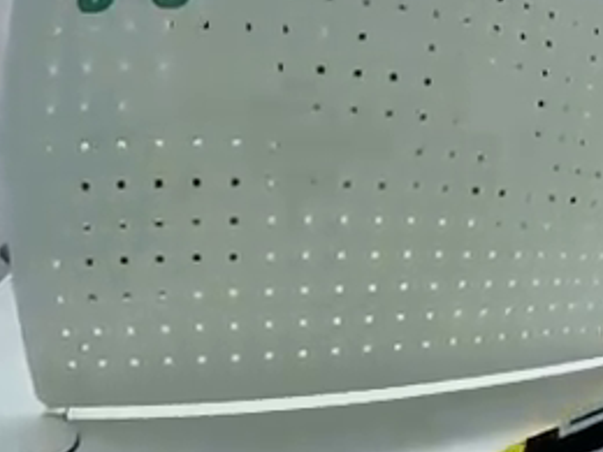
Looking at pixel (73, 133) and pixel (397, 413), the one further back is pixel (397, 413).
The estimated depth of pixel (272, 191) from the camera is 33.2 centimetres.
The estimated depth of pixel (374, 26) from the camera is 31.6 centimetres.
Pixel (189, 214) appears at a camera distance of 32.5 centimetres.
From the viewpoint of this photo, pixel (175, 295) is 33.6 centimetres away.
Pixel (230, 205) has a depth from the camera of 32.9 centimetres.
